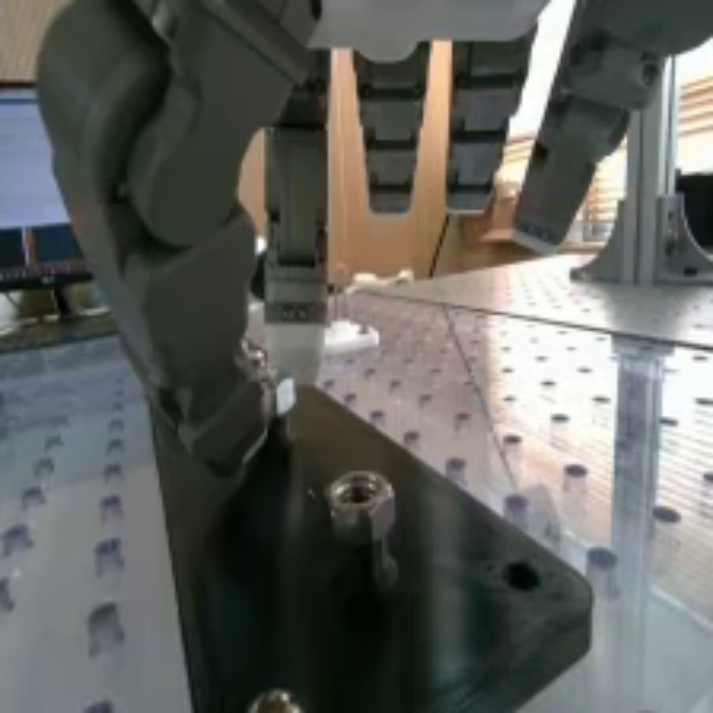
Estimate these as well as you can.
**How much more remote from the camera is point <58, 555> than the hex nut at pixel <361, 507> in centimeters?**
Approximately 3.8 cm

**What's the depth of point <112, 663> in this frame in centimeters?**
Approximately 8.4 cm

**Which is nearest the camera out of point <625, 214> and point <230, 625>?**
Point <230, 625>

**What's the distance to point <428, 160> from the camera position in centimeters?**
Approximately 323.4 cm

**How far off is the hex nut at pixel <361, 507> from point <230, 625> in centimeters?**
Approximately 3.0 cm

**I'd like to know the distance between point <58, 555> and point <33, 564>. Use centimeters.**
Approximately 0.6 cm

**Estimate the real-world distance between point <100, 638> and point <428, 160>. Use centimeters.**
Approximately 338.7 cm

